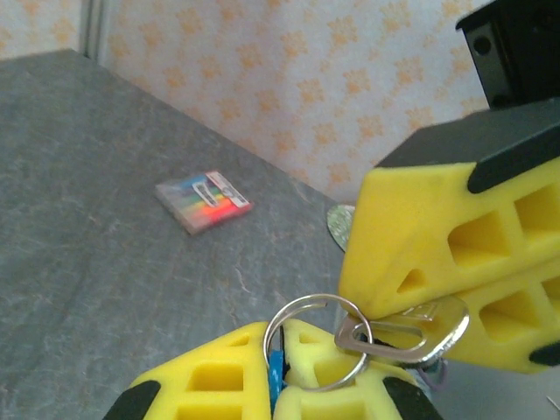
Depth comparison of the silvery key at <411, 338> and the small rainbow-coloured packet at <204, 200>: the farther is the small rainbow-coloured packet.
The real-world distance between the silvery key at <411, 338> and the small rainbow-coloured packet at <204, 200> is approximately nineteen inches.
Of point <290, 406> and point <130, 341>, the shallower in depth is point <290, 406>.
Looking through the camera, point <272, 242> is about twenty-two inches away.
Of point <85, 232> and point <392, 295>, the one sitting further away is point <85, 232>.
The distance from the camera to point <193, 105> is thirty-one inches.
